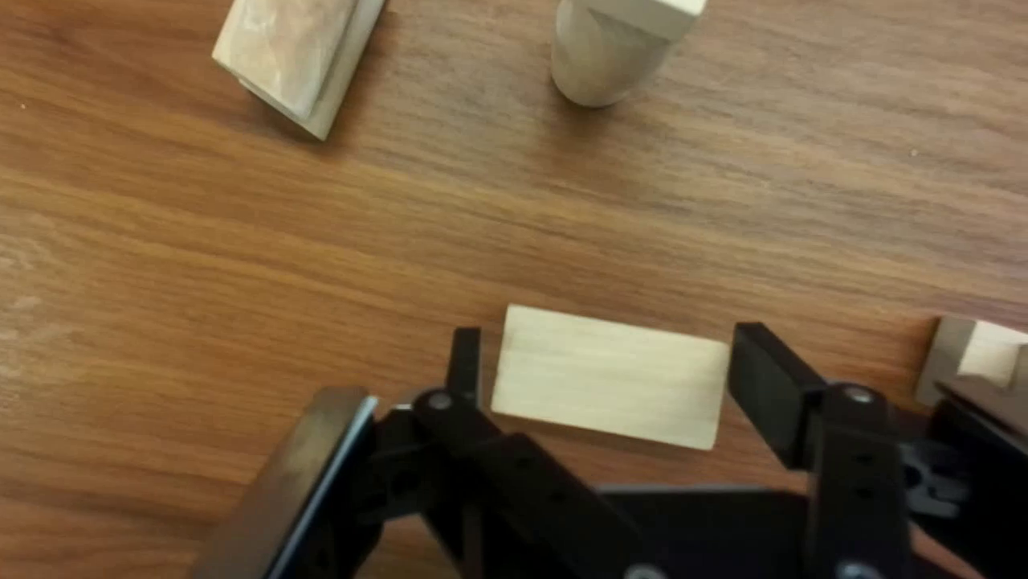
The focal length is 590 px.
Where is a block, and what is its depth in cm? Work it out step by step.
Location: (594, 375)
Edge pixels: (499, 358), (722, 397)
Span in the image = sqrt((722 - 499)^2 + (397 - 358)^2) = 226 px
True span ≈ 6.2 cm
Depth = focal length * true span / span in the image = 590 * 6.2 / 226 = 16.2 cm
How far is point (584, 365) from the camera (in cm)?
16.4
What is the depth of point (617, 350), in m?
0.164
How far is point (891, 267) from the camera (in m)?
0.196
